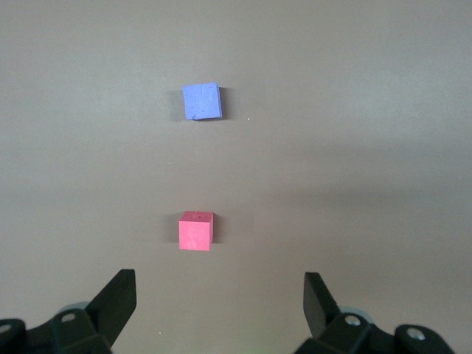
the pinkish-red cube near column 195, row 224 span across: 6.6 cm.
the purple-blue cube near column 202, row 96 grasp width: 6.4 cm.
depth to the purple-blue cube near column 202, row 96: 50.3 cm.
